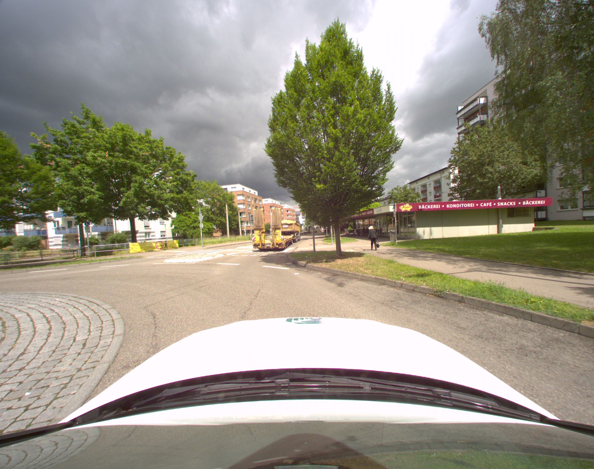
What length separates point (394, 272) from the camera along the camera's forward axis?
691cm

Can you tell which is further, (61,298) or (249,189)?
(249,189)

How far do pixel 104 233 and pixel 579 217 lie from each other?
218 ft

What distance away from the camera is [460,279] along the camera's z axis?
552 centimetres

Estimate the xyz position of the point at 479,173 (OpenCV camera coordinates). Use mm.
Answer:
(22307, -7440, 27864)

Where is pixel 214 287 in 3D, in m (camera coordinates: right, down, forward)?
(-2.70, 1.65, 6.90)

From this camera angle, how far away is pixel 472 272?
6333 millimetres

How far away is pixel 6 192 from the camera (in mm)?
11746

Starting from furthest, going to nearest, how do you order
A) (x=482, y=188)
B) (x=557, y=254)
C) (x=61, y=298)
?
(x=482, y=188) > (x=557, y=254) > (x=61, y=298)

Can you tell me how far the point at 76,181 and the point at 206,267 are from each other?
15.8 metres

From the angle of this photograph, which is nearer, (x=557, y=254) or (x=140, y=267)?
(x=557, y=254)

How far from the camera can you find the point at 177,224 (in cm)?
4295

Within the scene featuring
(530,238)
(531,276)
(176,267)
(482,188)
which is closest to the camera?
(531,276)

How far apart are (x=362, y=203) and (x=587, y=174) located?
704 cm

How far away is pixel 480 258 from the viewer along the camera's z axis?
8130 millimetres

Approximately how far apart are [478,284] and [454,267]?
2718mm

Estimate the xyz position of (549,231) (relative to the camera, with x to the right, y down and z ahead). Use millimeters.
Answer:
(18286, -123, 16339)

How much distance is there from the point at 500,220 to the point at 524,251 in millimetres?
15723

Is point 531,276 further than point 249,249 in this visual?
No

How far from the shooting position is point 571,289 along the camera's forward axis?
4.37 metres

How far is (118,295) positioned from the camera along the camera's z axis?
6.29 metres

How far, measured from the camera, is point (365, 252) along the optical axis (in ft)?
43.6

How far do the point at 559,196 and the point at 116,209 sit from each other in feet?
112
